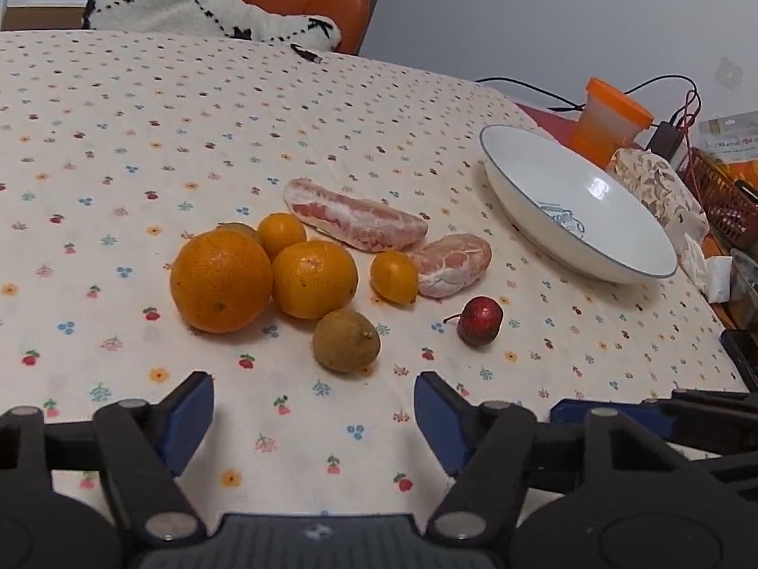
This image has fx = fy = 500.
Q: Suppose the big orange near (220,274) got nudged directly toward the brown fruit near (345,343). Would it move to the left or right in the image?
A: right
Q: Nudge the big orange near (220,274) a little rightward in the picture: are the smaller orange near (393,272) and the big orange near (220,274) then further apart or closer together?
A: closer together
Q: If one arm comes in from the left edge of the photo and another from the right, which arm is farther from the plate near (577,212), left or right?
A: left
